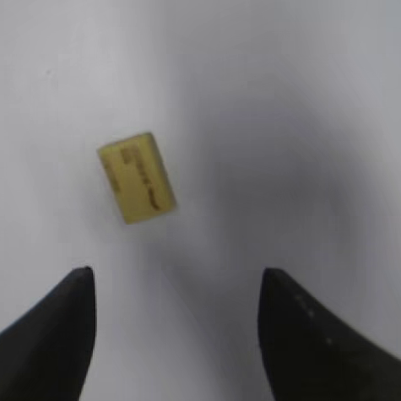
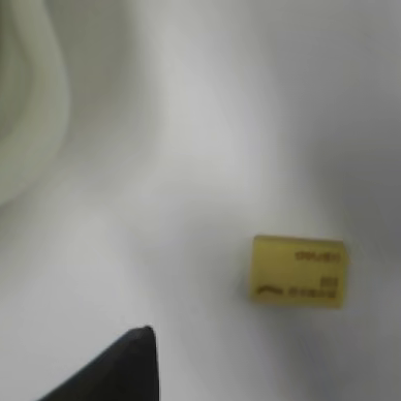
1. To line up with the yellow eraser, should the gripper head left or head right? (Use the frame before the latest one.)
left
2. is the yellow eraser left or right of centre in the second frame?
right
